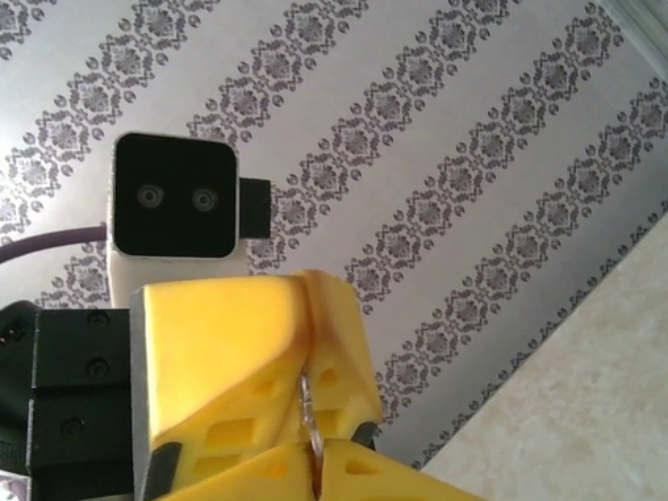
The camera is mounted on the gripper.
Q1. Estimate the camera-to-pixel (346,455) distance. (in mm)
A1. Somewhere near 83 mm.

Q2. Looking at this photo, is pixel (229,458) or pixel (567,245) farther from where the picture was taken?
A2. pixel (567,245)

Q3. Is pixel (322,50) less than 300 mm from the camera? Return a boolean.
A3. false

